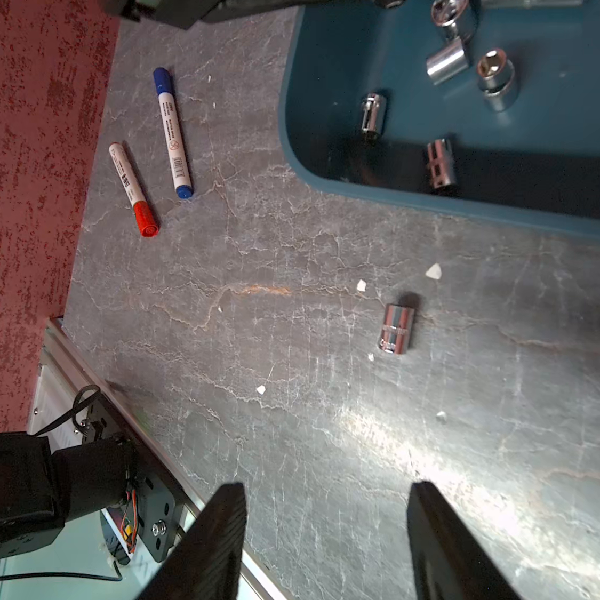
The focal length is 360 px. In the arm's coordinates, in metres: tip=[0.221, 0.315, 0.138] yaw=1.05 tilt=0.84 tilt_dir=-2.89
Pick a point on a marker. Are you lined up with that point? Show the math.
Marker: pixel (161, 76)
Spot straight below the gripper: (464, 422)
Offset right in the picture ≈ -0.291 m
Offset up in the picture ≈ 0.296 m
Picture right, in the arm's axes = (cos(yaw), sin(yaw)) = (cos(1.05), sin(1.05)) = (0.498, 0.867)
Picture up, in the arm's axes = (-sin(yaw), cos(yaw)) = (-0.867, 0.498)
Move = offset right × picture right + offset up × picture up = -0.291 × (0.498, 0.867) + 0.296 × (-0.867, 0.498) = (-0.402, -0.105) m
Goal = tip + move = (0.221, 0.315) + (-0.402, -0.105) = (-0.181, 0.210) m
Length of the move = √((-0.402)² + (-0.105)²) = 0.415 m
Lined up (within 0.02 m)? 0.415 ≥ 0.02, so no
